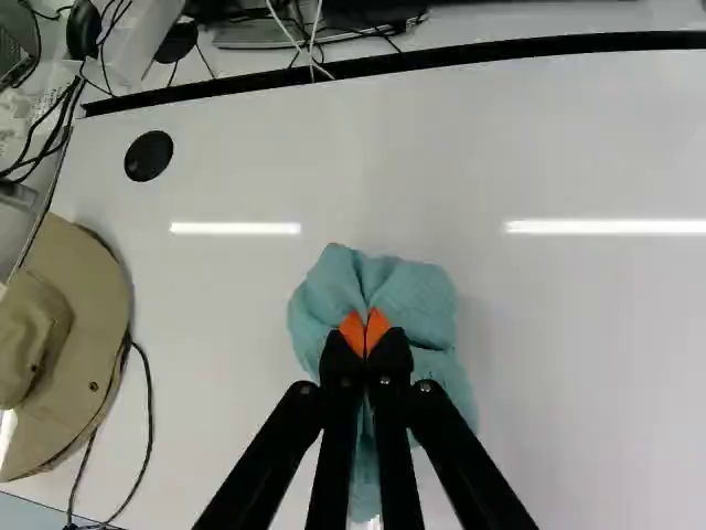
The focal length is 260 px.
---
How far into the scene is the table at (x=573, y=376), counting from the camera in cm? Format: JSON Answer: {"estimate_cm": 26.1}
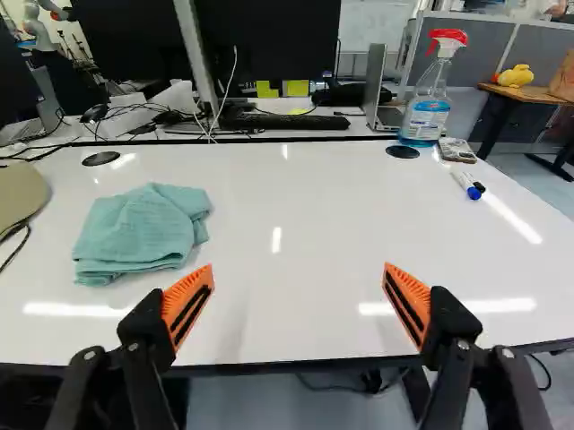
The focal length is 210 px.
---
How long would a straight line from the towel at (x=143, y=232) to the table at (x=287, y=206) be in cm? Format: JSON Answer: {"estimate_cm": 22.7}
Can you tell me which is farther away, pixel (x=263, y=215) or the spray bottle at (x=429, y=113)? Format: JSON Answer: {"estimate": "spray bottle at (x=429, y=113)"}
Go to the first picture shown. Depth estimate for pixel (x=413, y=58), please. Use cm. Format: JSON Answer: {"estimate_cm": 37.0}
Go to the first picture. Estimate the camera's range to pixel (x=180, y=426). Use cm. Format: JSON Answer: {"estimate_cm": 31.2}
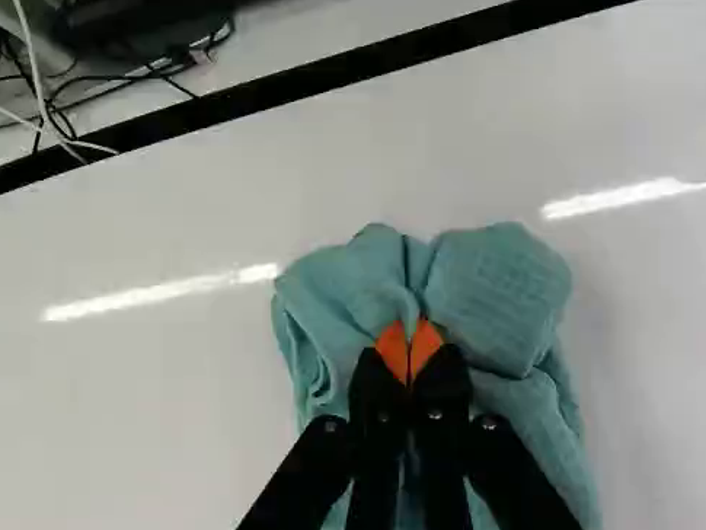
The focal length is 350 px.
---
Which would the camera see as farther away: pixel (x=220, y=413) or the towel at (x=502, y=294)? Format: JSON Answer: {"estimate": "pixel (x=220, y=413)"}
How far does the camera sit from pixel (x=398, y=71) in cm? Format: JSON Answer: {"estimate_cm": 27.3}
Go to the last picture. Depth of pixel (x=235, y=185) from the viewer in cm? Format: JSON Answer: {"estimate_cm": 29.0}
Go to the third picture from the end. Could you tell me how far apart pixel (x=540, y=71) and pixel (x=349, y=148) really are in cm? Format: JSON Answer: {"estimate_cm": 26.5}
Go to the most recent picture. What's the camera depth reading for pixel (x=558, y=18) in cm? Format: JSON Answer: {"estimate_cm": 25.4}
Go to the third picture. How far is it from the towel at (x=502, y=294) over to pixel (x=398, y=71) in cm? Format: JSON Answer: {"estimate_cm": 20.1}
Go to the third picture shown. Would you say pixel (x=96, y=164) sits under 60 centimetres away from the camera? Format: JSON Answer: {"estimate": true}
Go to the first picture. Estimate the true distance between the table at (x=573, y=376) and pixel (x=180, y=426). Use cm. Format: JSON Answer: {"estimate_cm": 43.9}
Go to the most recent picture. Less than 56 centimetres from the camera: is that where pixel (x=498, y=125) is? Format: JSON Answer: {"estimate": true}
